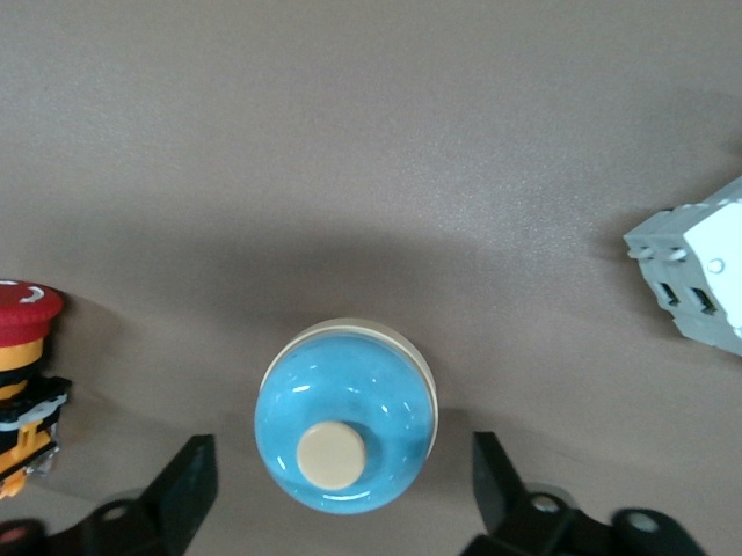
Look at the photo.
Drawing a vertical line through the grey block at (697, 278), how many of the red button at (23, 313) and the grey block at (697, 278) lie strictly to its right in the picture: one or none?

none

If the gripper were lined up over the grey block at (697, 278) but meant to reach the red button at (23, 313), which way should it shift in the image, left or right?

left

